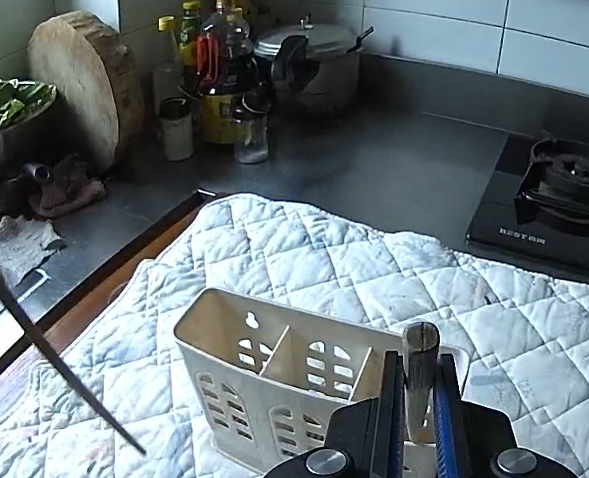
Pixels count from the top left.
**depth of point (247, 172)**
86.2 cm

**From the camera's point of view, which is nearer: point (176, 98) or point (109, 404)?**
point (109, 404)

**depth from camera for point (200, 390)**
34.9 cm

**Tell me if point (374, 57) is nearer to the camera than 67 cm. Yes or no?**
no

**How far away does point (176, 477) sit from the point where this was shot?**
38.2 cm

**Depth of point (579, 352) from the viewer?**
45.0 cm

